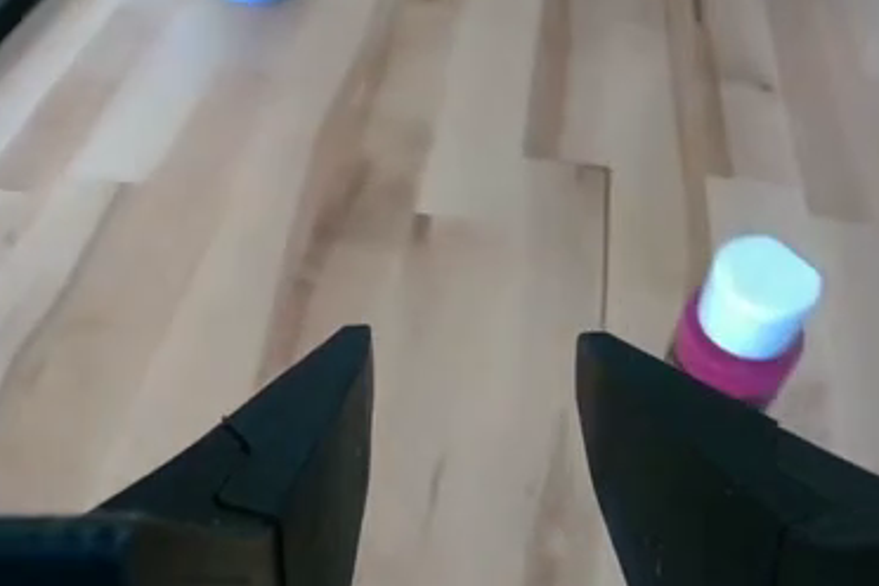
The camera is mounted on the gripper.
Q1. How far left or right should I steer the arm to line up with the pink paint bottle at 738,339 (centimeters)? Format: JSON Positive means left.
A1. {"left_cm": -8}

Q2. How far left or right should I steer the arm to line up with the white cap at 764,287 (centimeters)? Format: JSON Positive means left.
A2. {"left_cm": -8}

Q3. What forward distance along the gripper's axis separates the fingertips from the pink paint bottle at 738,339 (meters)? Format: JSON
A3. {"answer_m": 0.08}

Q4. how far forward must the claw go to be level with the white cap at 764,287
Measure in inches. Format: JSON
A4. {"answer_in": 3}

